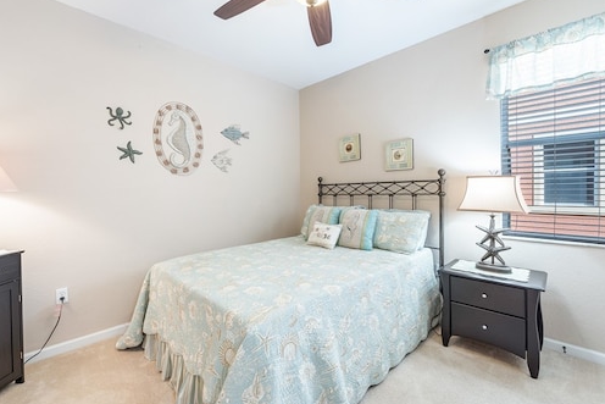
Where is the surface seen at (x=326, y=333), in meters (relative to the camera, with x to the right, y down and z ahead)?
(0.12, 0.66, 1.43)

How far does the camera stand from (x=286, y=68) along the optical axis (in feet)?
10.7

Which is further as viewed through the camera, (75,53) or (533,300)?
(75,53)

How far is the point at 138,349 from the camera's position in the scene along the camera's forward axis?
2231 mm

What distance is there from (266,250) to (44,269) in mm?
1649

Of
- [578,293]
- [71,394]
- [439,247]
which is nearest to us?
[71,394]

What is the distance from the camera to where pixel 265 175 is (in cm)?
353

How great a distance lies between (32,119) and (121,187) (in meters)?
0.74

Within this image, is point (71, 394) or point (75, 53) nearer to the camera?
point (71, 394)

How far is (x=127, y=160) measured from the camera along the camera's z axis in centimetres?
243

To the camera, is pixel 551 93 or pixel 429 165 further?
pixel 429 165

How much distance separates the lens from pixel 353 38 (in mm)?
2624

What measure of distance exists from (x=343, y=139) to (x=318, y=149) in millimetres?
428

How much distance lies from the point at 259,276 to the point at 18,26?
243 cm

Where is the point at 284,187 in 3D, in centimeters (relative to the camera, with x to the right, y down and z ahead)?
(-24, -21, 378)

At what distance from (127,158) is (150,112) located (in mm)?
462

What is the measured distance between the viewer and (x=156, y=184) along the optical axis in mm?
2603

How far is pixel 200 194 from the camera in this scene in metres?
2.91

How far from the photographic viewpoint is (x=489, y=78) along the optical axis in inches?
90.1

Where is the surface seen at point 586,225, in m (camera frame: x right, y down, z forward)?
(2.02, 0.16, 2.03)

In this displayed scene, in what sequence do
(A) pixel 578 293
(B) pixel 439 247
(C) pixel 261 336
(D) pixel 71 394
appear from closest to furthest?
(C) pixel 261 336 < (D) pixel 71 394 < (A) pixel 578 293 < (B) pixel 439 247

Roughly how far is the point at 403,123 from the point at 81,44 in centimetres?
291

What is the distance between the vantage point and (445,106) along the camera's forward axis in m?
2.59
